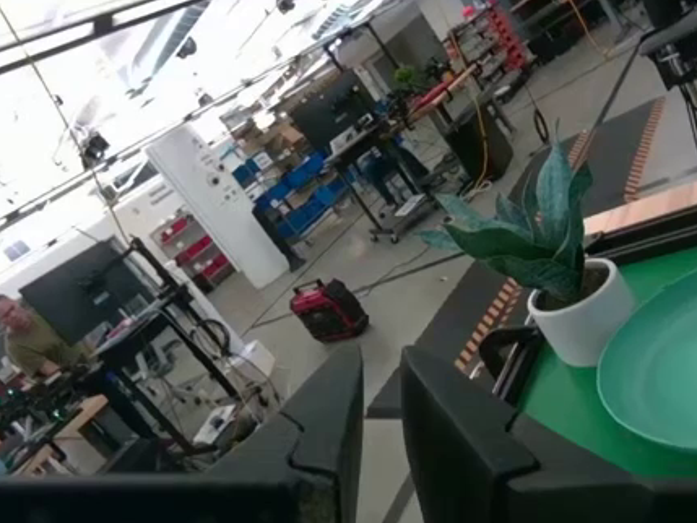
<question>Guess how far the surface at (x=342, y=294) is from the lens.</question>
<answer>349.5 centimeters</answer>
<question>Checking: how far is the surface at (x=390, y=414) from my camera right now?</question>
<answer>242.9 centimeters</answer>
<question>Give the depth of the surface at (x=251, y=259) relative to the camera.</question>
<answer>545.8 centimeters</answer>
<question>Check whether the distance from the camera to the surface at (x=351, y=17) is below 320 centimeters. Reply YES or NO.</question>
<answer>NO</answer>
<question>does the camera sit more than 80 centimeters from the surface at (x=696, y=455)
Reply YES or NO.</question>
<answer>NO</answer>
